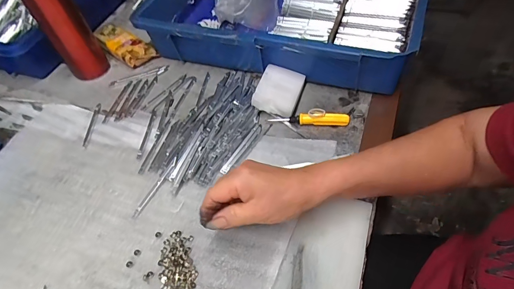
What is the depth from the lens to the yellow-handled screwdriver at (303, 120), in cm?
45.6
